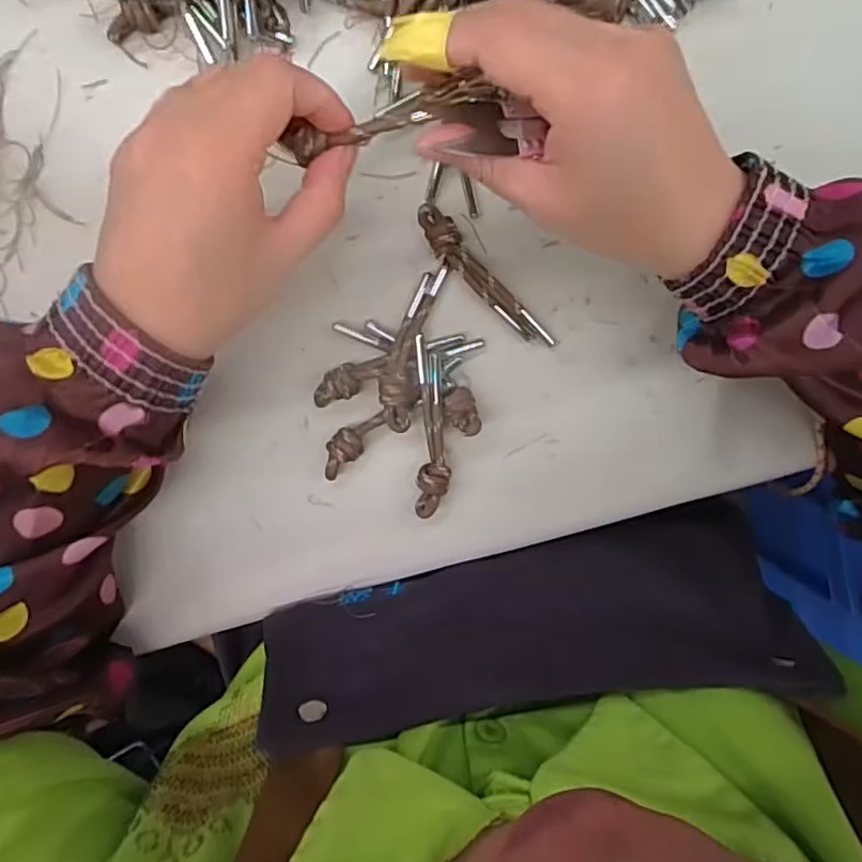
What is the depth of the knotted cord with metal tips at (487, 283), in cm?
30.5
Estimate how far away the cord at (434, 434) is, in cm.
30.9
